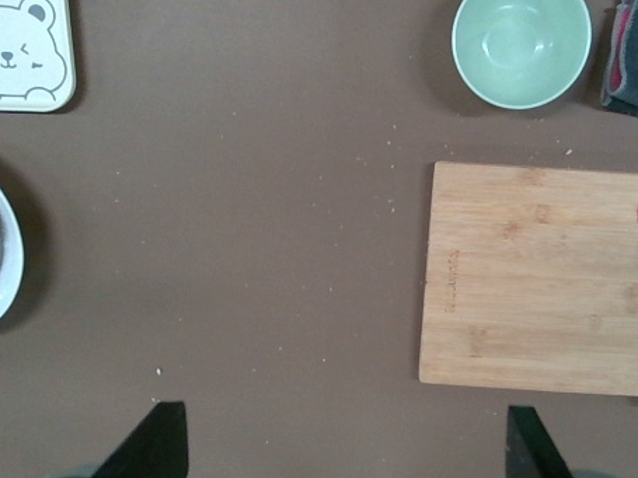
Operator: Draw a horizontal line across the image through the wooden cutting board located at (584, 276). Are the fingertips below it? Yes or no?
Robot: Yes
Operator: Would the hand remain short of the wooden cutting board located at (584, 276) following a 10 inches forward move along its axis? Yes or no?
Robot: Yes
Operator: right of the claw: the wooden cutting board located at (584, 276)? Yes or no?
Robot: Yes
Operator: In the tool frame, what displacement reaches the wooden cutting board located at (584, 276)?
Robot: 8.5 inches to the right, 1.7 inches down and 15.1 inches forward
